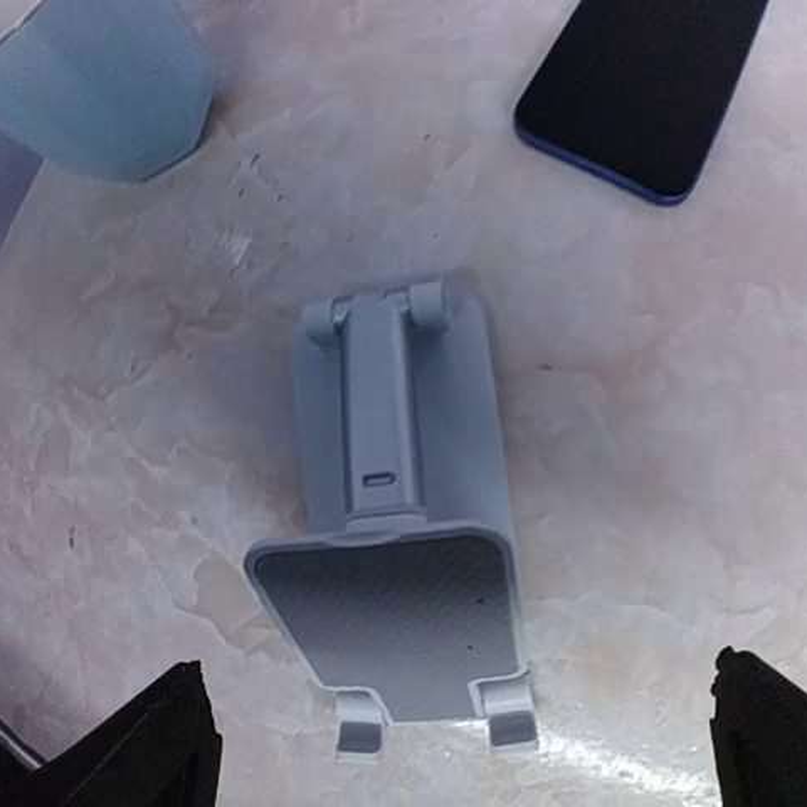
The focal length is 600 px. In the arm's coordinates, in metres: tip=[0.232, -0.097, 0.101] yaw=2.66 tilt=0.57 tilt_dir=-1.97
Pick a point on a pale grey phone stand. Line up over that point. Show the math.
Pale grey phone stand: pixel (399, 606)
Spot straight below the gripper: (473, 625)
Offset right in the picture ≈ -0.018 m
Offset up in the picture ≈ 0.006 m
Picture right, in the arm's axes = (cos(yaw), sin(yaw)) = (cos(2.66), sin(2.66)) = (-0.886, 0.463)
Picture up, in the arm's axes = (-sin(yaw), cos(yaw)) = (-0.463, -0.886)
Move = offset right × picture right + offset up × picture up = -0.018 × (-0.886, 0.463) + 0.006 × (-0.463, -0.886) = (0.013, -0.014) m
Goal = tip + move = (0.232, -0.097) + (0.013, -0.014) = (0.245, -0.111) m
Distance to move = √(0.013² + (-0.014)²) = 0.019 m
Lined up before moving (within 0.02 m)? 0.019 < 0.02, so yes
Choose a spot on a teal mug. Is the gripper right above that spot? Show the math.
Teal mug: pixel (101, 84)
Spot straight below the gripper: (473, 625)
Offset right in the picture ≈ -0.110 m
Offset up in the picture ≈ 0.159 m
Picture right, in the arm's axes = (cos(yaw), sin(yaw)) = (cos(2.66), sin(2.66)) = (-0.886, 0.463)
Picture up, in the arm's axes = (-sin(yaw), cos(yaw)) = (-0.463, -0.886)
Move = offset right × picture right + offset up × picture up = -0.110 × (-0.886, 0.463) + 0.159 × (-0.463, -0.886) = (0.024, -0.192) m
Goal = tip + move = (0.232, -0.097) + (0.024, -0.192) = (0.256, -0.289) m
Distance to move = √(0.024² + (-0.192)²) = 0.193 m
Lined up (within 0.02 m)? 0.193 ≥ 0.02, so no
